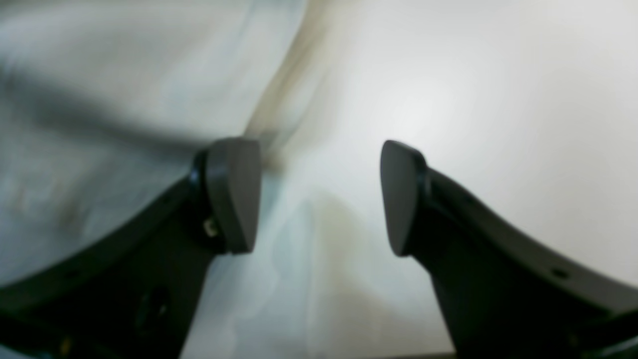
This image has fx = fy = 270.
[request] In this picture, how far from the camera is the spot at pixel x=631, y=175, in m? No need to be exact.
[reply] 0.24 m.
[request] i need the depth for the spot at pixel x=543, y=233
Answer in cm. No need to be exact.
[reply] 22 cm.
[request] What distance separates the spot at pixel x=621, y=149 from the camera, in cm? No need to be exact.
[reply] 24 cm.
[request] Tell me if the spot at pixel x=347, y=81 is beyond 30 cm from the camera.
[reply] No.
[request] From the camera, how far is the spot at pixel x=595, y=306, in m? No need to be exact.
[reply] 0.04 m.
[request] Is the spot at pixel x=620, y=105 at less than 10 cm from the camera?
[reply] No.
